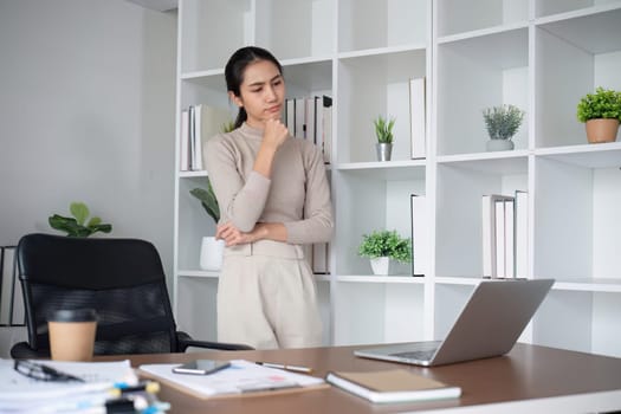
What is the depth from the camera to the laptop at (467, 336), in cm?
147.7
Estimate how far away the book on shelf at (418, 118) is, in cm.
291.0
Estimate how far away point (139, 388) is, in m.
0.982
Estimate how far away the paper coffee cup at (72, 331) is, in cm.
124.5
